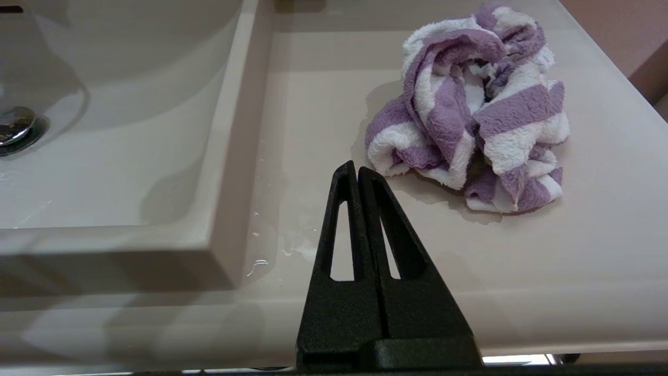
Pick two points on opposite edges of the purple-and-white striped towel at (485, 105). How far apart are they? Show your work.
True size ≈ 13.4 cm
Edge pixels: (402, 73), (566, 137)
Apparent size = sqrt((566 - 402)^2 + (137 - 73)^2) = 176 px
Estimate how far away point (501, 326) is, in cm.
19.9
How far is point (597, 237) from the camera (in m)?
0.228
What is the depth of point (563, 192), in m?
0.251
